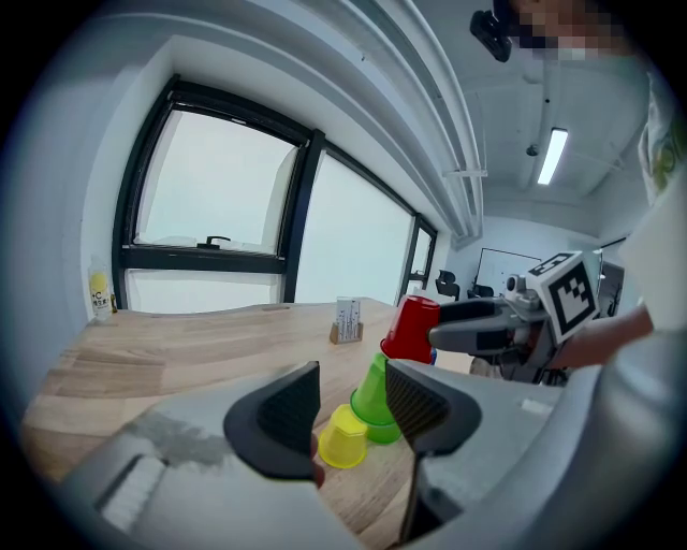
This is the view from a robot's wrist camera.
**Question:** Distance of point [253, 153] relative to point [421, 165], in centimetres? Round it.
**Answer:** It's about 139 cm.

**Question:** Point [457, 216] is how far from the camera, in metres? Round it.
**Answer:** 2.14 m, roughly.

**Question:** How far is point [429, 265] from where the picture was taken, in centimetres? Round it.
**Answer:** The camera is 271 cm from point [429, 265].

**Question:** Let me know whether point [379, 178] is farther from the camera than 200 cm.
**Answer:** no

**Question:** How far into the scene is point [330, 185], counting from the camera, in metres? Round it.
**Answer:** I'd estimate 1.08 m.

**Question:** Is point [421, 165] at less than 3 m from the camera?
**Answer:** yes

